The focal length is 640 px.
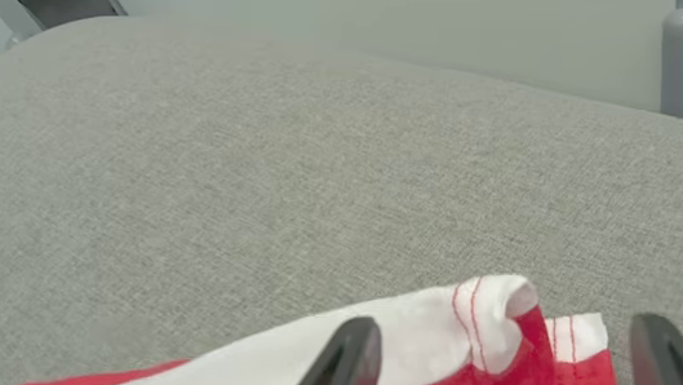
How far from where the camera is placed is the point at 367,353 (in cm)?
9.9

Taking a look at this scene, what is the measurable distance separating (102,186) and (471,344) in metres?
0.255

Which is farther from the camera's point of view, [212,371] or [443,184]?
[443,184]

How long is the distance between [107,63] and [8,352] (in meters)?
0.240

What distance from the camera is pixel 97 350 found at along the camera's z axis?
264 millimetres

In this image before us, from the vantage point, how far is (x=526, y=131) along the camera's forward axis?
27.6 cm

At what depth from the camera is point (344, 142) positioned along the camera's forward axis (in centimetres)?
31.0

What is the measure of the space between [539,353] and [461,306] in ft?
0.144

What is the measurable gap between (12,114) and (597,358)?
1.370 feet

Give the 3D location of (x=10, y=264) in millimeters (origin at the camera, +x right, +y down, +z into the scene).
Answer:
(-152, 35, 331)

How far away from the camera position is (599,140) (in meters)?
0.257

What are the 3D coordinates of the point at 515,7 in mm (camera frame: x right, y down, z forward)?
(171, -182, 636)

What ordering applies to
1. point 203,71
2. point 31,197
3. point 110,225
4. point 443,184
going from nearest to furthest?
point 443,184
point 110,225
point 31,197
point 203,71

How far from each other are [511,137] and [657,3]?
0.341 meters

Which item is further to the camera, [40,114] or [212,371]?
[40,114]

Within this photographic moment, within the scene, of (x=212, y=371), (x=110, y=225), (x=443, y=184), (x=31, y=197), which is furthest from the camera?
(x=31, y=197)

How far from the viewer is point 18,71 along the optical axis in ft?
1.722

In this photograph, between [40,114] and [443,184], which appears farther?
[40,114]

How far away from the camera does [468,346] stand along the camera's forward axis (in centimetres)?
14.9

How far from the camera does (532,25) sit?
63.5 centimetres

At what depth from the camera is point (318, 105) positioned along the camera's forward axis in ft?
1.131

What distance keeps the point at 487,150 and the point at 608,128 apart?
0.173ft

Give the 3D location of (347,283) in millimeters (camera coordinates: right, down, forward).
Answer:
(2, 34, 241)
